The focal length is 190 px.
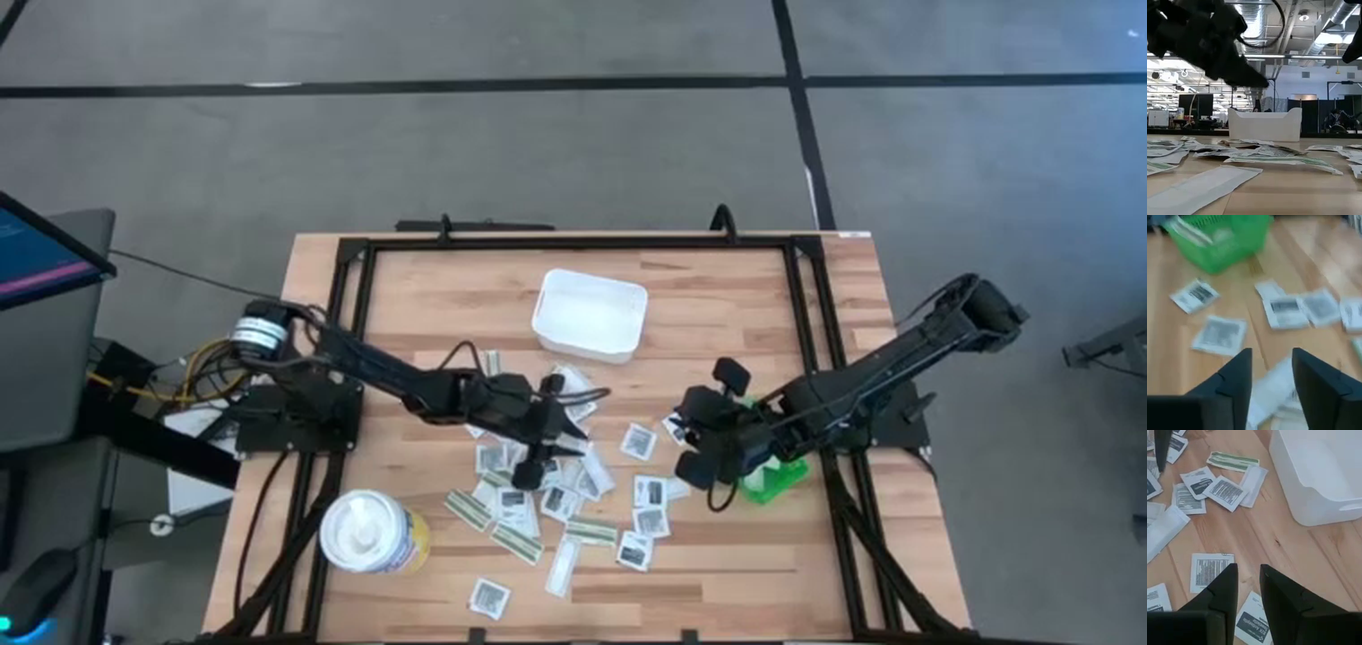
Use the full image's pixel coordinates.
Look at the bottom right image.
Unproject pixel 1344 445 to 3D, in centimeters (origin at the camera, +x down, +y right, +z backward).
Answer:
(-15.9, 15.5, -35.3)

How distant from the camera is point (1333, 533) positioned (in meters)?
0.31

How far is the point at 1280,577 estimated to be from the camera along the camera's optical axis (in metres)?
0.09

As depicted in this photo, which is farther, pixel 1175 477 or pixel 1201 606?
pixel 1175 477

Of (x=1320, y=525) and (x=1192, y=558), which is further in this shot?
(x=1320, y=525)

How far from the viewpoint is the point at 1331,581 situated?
0.27 m

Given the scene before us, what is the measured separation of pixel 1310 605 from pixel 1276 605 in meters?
0.02

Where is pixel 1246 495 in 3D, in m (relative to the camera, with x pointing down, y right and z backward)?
(-0.065, -0.013, -0.302)

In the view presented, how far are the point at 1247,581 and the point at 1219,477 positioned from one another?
0.544 ft

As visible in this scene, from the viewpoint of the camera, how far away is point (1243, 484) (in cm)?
31.0

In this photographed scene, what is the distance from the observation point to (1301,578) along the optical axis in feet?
0.88

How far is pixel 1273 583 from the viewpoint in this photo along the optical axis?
0.08m

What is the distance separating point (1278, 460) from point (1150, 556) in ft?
0.77

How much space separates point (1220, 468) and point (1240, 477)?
3.7 centimetres

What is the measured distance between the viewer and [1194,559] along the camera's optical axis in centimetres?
24.8

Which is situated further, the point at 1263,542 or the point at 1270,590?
the point at 1263,542

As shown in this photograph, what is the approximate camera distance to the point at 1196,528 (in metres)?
0.27
